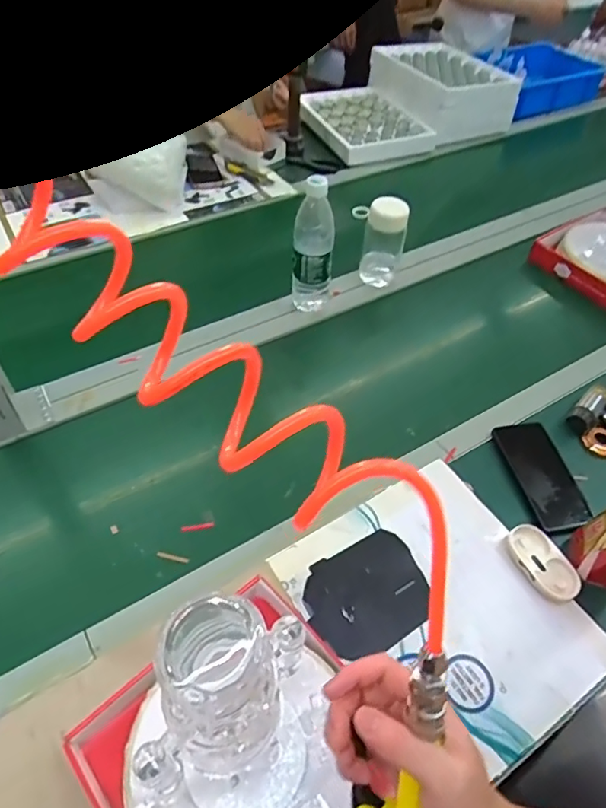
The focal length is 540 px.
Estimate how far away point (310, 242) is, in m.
0.837
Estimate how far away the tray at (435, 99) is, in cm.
148.4
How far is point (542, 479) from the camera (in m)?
0.737
